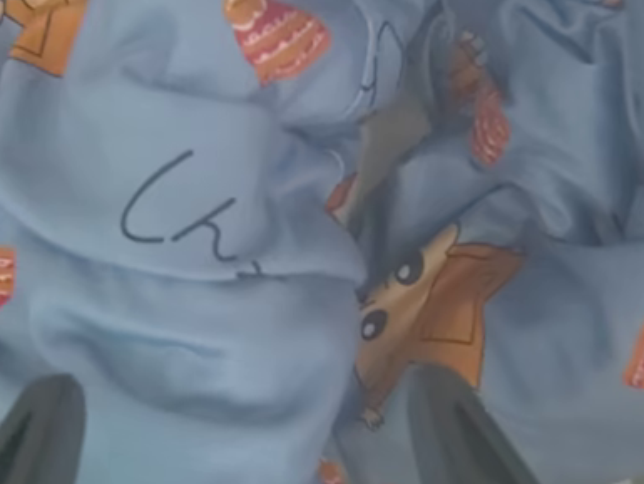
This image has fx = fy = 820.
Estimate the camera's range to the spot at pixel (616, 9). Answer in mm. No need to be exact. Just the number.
138
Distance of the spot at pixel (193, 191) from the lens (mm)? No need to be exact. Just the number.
133
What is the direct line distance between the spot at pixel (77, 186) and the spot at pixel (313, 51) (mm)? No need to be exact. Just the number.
46
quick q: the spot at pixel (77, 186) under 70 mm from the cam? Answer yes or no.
No
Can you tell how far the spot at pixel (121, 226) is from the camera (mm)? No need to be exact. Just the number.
131
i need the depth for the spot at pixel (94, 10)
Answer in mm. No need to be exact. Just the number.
140
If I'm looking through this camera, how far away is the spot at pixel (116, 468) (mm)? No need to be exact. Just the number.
129
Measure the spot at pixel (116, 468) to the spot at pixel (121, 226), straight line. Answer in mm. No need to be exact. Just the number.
38
